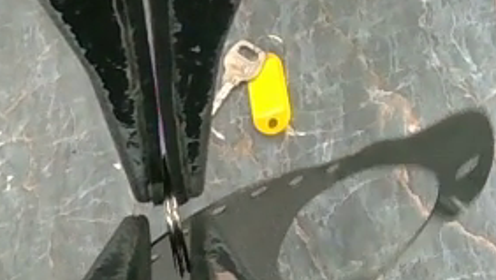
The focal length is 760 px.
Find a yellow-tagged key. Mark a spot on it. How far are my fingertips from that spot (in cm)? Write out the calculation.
Where the fingertips would meet: pixel (169, 233), depth ~ 14.9 cm
Yellow-tagged key: pixel (268, 87), depth ~ 42.6 cm
Ahead = object depth - fingertip depth = 42.6 - 14.9 = 27.7 cm
Right of the fingertips ~ 5.2 cm
Down from the fingertips ~ -4.7 cm
Distance = sqrt(ahead**2 + right**2 + down**2) = sqrt(27.7**2 + 5.2**2 + (-4.7)**2) = 28.6 cm
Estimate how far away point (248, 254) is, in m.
0.41
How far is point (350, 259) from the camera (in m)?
0.39
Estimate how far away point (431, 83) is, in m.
0.40
